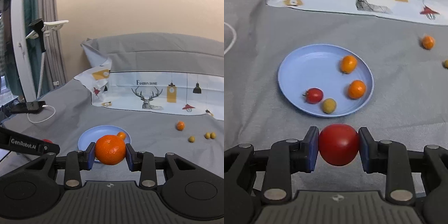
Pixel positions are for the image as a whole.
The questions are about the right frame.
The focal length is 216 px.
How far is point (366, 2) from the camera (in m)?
0.710
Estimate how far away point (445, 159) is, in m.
0.084
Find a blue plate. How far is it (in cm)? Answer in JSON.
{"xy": [300, 77], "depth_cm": 44.8}
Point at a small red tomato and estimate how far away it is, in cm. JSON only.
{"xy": [314, 95], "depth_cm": 40.2}
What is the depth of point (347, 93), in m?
0.441
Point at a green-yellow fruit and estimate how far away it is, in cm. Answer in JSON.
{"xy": [329, 105], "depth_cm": 39.7}
